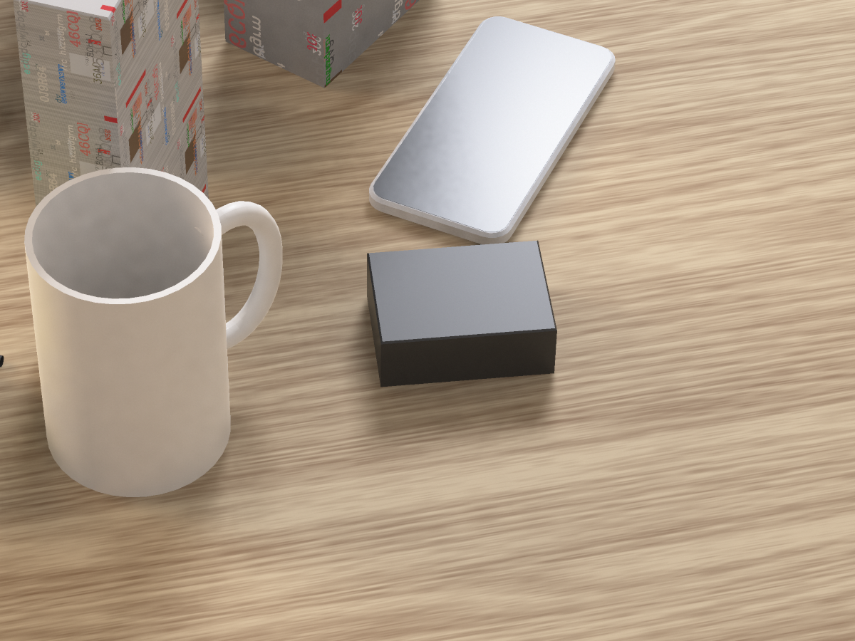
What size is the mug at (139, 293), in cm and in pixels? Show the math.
True size ≈ 13.6 cm
Opposite edges: (78, 482), (178, 177)
Apparent size = √((178 - 78)² + (482 - 177)²) = 321 px
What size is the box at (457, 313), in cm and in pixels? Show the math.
True size ≈ 7.7 cm
Opposite edges: (371, 320), (551, 306)
Apparent size = √((551 - 371)² + (320 - 306)²) = 181 px
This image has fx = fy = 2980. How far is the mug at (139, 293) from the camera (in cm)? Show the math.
Distance = focal length · true size / apparent size = 2980 · 13.6 / 321 = 126.3 cm
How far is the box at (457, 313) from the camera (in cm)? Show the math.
Distance = focal length · true size / apparent size = 2980 · 7.7 / 181 = 126.8 cm
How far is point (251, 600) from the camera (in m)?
1.193
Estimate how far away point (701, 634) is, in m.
1.184
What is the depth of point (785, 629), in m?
1.186
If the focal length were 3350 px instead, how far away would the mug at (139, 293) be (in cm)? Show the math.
Distance = focal length · true size / apparent size = 3350 · 13.6 / 321 = 141.9 cm
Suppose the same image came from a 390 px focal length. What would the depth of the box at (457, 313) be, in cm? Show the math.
Distance = focal length · true size / apparent size = 390 · 7.7 / 181 = 16.6 cm
